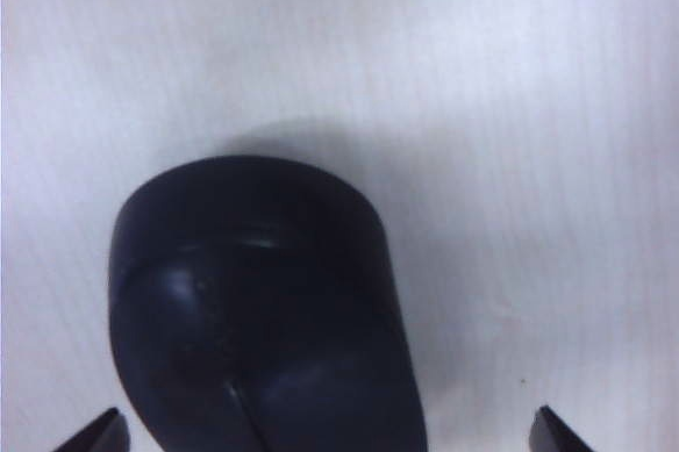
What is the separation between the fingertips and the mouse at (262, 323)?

About 0.021 m

